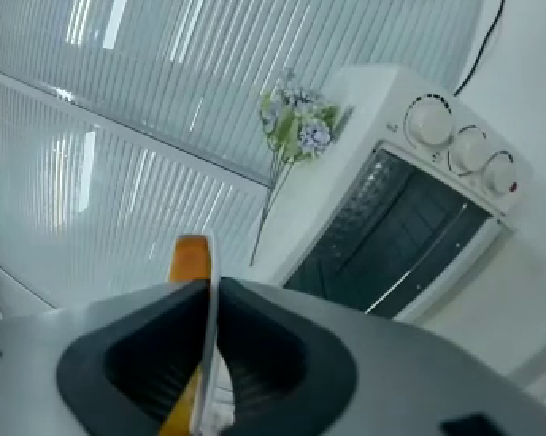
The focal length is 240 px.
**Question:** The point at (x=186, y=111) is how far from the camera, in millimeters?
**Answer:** 482 millimeters

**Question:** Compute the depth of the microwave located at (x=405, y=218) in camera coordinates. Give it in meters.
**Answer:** 0.476 meters

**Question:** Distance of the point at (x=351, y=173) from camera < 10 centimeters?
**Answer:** no

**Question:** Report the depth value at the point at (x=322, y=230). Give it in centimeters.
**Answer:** 29.2 centimeters

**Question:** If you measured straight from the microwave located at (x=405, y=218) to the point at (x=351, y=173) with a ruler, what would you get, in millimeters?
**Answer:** 294 millimeters

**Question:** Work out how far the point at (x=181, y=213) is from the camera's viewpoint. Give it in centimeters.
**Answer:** 62.0 centimeters

